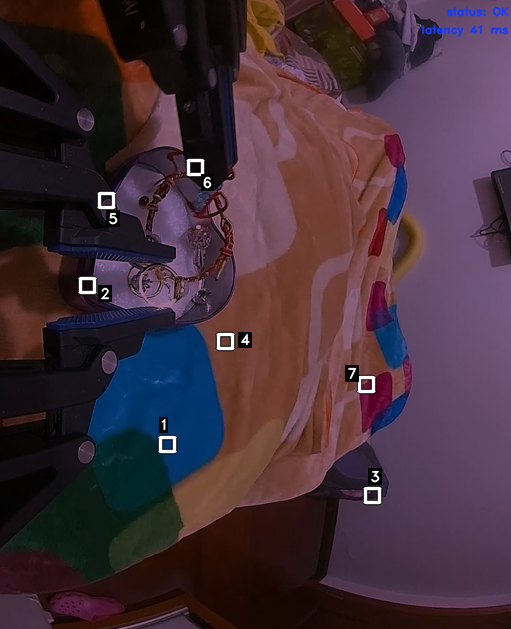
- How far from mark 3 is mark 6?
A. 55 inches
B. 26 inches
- A.
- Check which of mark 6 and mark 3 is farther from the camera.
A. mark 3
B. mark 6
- A.
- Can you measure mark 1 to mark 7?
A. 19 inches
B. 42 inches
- A.
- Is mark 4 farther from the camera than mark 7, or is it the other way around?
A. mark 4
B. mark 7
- B.
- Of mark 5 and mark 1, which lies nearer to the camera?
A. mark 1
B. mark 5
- B.
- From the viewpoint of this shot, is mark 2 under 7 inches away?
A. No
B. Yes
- B.
